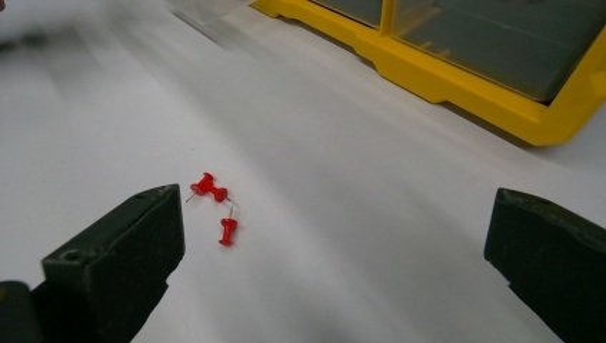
depth of the spot at 252,37
Report lengths in centimeters. Tell me briefly.
Answer: Somewhere near 29.5 cm.
distance from camera to the spot at 460,135? Report lengths in centimeters. Answer in a sentence.
Answer: The depth is 19.6 cm.
what is the distance from camera to the spot at 27,30 minus the distance to the spot at 330,62
Report lengths in centimeters. Answer in a sentence.
Answer: Depth difference is 9.6 cm.
How far apart are the spot at 27,30 and the spot at 252,37 in real space, point to point? Report lengths in centimeters. Tell me briefly.
Answer: roughly 27.5 cm
Give me the direct distance from the spot at 583,226 to the spot at 83,182. Report lengths in centimeters. Answer in a sentence.
Answer: I'd say 24.7 cm.
